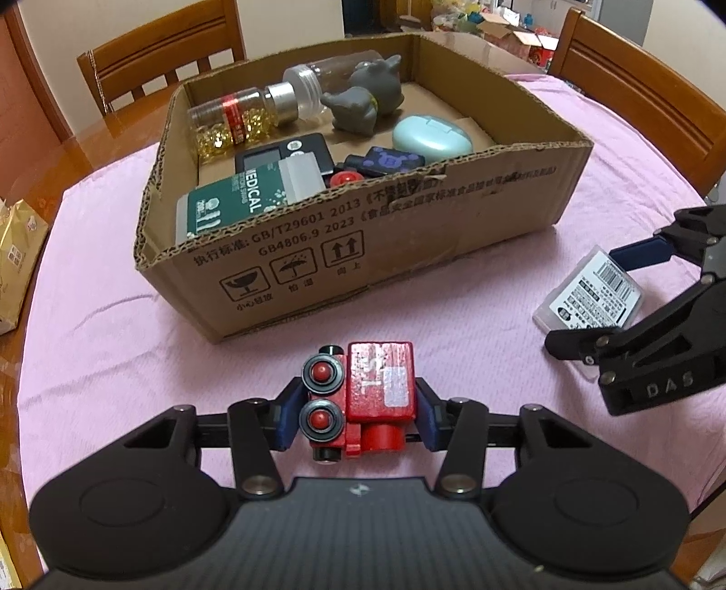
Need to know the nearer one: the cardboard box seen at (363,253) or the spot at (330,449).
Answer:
Pretty sure it's the spot at (330,449).
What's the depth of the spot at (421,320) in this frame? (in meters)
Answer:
It's roughly 0.184 m from the lens.
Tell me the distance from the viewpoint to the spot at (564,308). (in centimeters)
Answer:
Roughly 17.3 cm.
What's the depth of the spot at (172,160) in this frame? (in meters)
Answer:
Looks like 0.180 m.
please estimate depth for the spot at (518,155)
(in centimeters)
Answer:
It's about 13.9 cm away.
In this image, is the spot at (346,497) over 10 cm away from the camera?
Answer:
No
